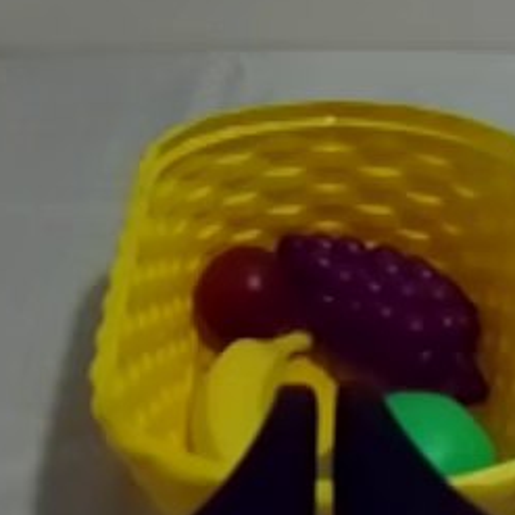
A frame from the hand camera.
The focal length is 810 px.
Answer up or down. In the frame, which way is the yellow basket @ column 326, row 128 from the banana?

up

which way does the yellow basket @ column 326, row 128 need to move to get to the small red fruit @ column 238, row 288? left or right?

left

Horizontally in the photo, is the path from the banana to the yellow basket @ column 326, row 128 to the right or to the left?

right

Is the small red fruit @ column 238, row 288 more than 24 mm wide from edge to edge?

Yes.

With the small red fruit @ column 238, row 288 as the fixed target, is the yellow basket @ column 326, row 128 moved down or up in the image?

down

